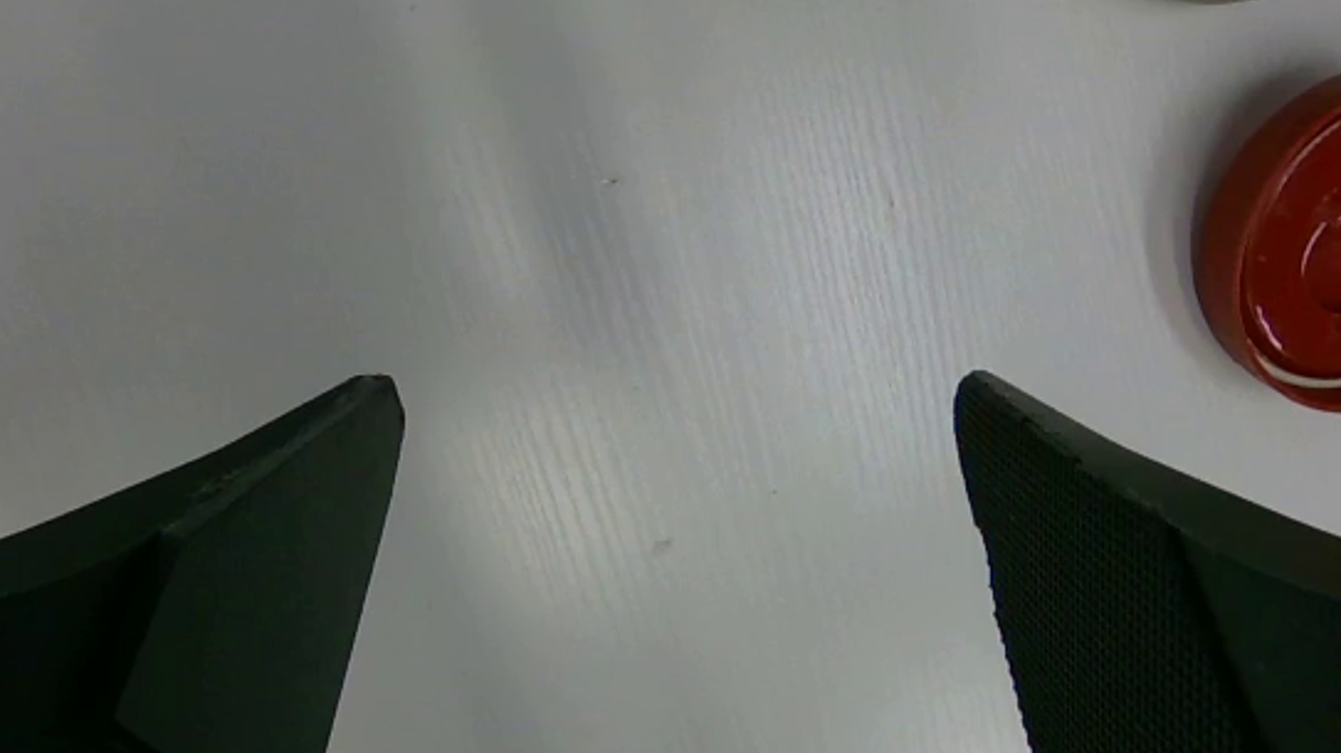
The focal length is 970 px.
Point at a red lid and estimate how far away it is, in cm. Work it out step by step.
Location: (1329, 238)
Edges: (1317, 85), (1317, 406)
Apparent size = 406 - 85 = 321 px
Real size: about 11.0 cm
Distance from the camera = focal length * real size / apparent size = 970 * 11.0 / 321 = 33.2 cm
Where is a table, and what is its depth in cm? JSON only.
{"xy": [603, 53], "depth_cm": 26.5}
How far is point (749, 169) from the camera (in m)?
0.279
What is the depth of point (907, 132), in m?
0.291
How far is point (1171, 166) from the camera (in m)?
0.318
